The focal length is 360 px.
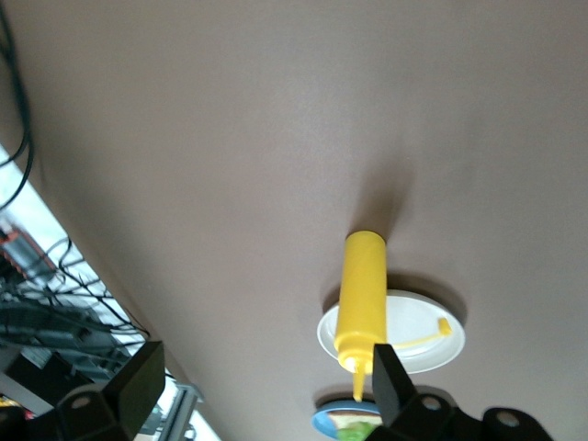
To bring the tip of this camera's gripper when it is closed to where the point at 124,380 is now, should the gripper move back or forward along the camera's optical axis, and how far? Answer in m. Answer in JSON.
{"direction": "back", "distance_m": 0.047}

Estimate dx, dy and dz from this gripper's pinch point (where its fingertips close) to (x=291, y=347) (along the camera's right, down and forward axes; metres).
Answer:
(0.003, 0.154, 0.439)

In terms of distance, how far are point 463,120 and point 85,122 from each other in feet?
1.198

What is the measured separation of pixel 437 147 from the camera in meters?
0.320

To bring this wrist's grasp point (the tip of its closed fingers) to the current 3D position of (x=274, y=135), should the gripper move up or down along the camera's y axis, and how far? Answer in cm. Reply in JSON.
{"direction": "up", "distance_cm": 14.2}

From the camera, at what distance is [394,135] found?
31.9cm

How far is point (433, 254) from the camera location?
16.05 inches

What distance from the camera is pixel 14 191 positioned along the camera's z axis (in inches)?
17.64

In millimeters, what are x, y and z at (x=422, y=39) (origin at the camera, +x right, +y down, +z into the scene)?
(95, -137, 265)

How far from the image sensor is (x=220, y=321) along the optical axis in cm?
58.2

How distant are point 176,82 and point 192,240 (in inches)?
8.14

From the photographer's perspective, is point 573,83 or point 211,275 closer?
point 573,83

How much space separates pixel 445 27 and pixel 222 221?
0.971 ft

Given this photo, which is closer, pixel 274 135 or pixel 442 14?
pixel 442 14

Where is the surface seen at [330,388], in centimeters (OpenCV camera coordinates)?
(6.5, 32.0, 68.1)

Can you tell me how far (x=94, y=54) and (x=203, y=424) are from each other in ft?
2.986

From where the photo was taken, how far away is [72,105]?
1.156 ft

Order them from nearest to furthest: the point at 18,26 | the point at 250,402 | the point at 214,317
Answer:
the point at 18,26, the point at 214,317, the point at 250,402

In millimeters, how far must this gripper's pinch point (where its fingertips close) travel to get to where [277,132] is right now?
224

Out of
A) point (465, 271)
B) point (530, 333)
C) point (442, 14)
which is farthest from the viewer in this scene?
point (530, 333)

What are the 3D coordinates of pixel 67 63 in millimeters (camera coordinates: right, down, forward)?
(-210, -146, 324)

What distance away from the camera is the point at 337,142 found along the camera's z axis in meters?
0.332

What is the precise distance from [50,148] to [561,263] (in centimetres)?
58.1

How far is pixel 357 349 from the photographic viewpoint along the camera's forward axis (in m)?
0.299

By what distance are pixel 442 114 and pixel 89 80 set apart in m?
0.322

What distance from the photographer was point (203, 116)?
13.27 inches
